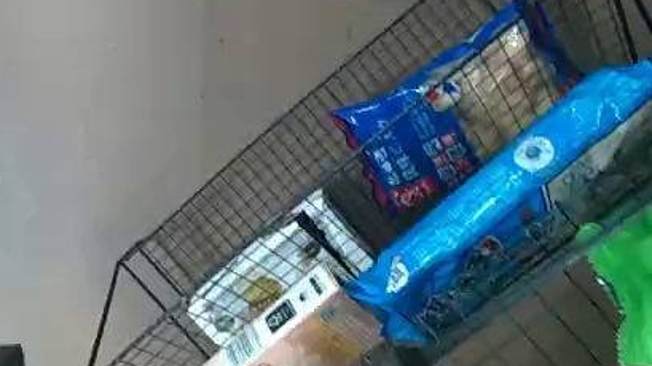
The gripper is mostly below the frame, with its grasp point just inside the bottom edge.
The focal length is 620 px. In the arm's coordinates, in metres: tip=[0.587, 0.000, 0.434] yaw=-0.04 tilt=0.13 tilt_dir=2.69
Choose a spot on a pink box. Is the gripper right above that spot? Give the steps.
Pink box: at (313, 333)
Where the gripper would land: (292, 165)
Offset right in the picture ≈ 0.022 m
Offset up in the picture ≈ -0.086 m
Picture right, in the arm's axes = (cos(yaw), sin(yaw)) = (cos(-0.04), sin(-0.04)) = (0.999, -0.040)
Picture up, in the arm's axes = (-sin(yaw), cos(yaw)) = (0.040, 0.999)
Move = offset right × picture right + offset up × picture up = 0.022 × (0.999, -0.040) + (-0.086) × (0.040, 0.999) = (0.019, -0.087) m
New position = tip + move = (0.587, 0.000) + (0.019, -0.087) = (0.606, -0.087) m
Length of the move = √(0.019² + (-0.087)²) = 0.089 m
Lined up (within 0.02 m)? 0.089 ≥ 0.02, so no
